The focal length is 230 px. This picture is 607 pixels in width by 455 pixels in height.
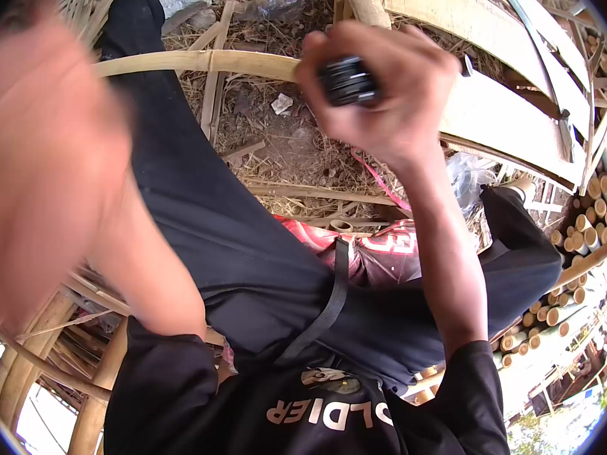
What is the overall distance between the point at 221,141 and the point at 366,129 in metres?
0.503

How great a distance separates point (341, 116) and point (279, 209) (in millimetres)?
485

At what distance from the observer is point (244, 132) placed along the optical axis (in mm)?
539

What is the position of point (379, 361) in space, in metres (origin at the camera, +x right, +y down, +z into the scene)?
(0.123, 0.216, 0.317)

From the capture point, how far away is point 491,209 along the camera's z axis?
1.564 feet

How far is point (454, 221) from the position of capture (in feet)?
0.582

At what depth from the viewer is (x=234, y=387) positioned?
215 mm

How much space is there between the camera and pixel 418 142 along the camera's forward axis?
0.415ft

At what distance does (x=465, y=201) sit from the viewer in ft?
1.970

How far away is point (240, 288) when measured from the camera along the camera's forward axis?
26.9 centimetres

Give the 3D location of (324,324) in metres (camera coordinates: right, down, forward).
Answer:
(0.027, 0.126, 0.284)

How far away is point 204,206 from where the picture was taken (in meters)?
0.241

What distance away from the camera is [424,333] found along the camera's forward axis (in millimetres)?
300

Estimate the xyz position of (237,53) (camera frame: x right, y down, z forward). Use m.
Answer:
(-0.061, -0.164, 0.167)
